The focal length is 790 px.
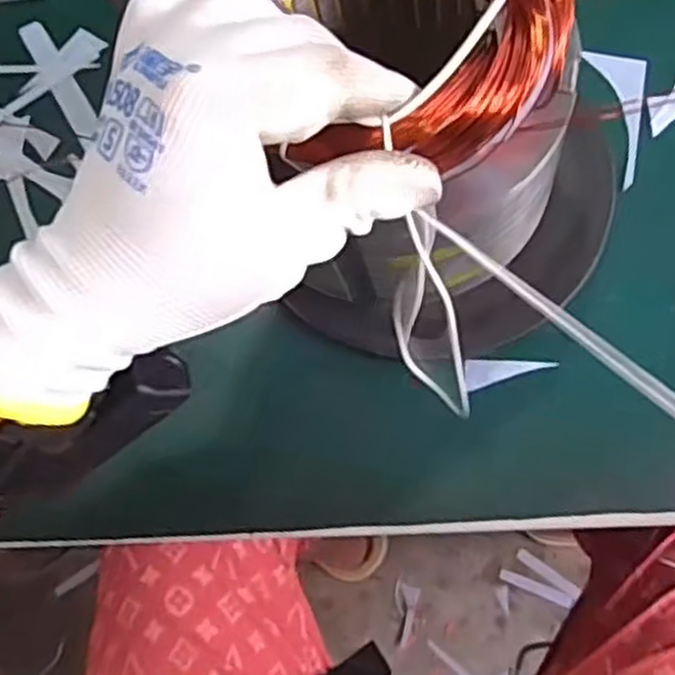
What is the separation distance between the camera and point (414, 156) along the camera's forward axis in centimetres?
23.7

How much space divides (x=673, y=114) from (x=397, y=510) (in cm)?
26.3

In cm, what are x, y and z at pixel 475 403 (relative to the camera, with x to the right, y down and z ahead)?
(7.0, 3.1, 38.7)

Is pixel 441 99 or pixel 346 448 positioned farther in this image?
pixel 346 448

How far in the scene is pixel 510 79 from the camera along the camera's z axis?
9.43 inches

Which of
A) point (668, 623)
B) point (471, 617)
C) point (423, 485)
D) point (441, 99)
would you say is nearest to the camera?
point (441, 99)

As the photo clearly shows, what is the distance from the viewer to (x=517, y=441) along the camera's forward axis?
15.02 inches

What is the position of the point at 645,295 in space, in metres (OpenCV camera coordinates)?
(0.160, -0.022, 0.391)

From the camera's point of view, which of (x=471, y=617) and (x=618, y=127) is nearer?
(x=618, y=127)

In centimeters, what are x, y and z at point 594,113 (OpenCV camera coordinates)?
(14.5, -12.6, 41.5)

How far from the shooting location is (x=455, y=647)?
3.531 ft

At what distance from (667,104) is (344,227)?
10.78 inches

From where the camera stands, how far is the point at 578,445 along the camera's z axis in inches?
14.77

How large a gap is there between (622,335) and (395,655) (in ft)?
2.670

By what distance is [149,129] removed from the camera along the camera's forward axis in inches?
8.46

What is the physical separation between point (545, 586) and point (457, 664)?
0.495ft

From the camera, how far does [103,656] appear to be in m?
0.609

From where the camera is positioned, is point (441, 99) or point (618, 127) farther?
point (618, 127)

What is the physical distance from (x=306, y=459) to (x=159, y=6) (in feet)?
0.761

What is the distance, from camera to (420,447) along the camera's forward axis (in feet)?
1.282

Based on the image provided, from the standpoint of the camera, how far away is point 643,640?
558 millimetres

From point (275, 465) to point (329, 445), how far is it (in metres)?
0.029

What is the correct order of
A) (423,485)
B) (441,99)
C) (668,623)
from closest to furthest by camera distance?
(441,99) → (423,485) → (668,623)
